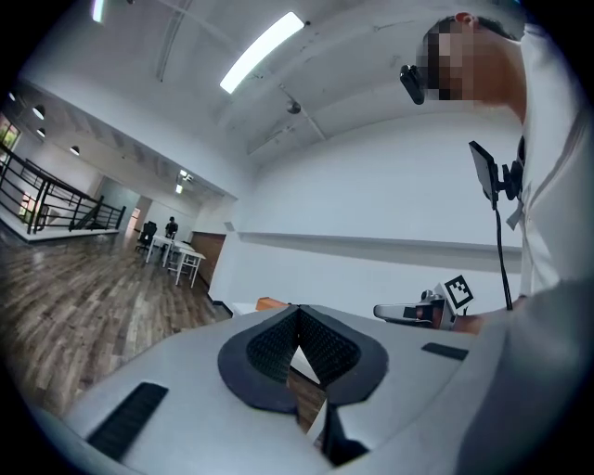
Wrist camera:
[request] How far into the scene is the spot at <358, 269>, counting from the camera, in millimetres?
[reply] I'd say 1216 millimetres.
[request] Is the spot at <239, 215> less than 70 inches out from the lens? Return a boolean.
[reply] false
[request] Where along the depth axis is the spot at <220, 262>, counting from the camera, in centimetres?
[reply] That's 264.8 centimetres.
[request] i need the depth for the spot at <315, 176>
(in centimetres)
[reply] Depth: 176.4 centimetres.
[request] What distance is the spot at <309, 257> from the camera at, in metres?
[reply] Approximately 1.603 metres.
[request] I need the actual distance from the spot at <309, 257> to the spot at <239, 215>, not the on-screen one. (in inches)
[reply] That's roughly 71.8 inches.
